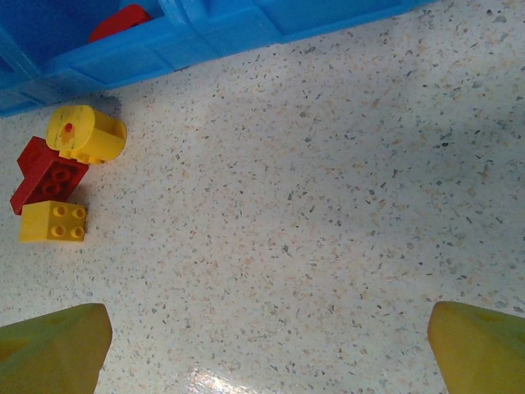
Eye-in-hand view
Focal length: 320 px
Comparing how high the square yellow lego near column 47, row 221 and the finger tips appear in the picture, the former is higher.
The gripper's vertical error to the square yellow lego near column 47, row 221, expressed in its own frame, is 5.3 centimeters down.
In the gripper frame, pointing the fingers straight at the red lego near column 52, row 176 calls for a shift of 18.4 centimeters left and 3.0 centimeters down.
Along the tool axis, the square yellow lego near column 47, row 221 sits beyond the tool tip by 14.9 centimeters.
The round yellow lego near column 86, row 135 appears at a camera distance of 24.7 centimeters.
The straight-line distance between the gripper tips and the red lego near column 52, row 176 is 26.2 centimeters.
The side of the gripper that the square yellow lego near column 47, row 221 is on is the left.
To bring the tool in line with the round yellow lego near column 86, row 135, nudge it left.
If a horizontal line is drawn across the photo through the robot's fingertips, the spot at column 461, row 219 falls above it.
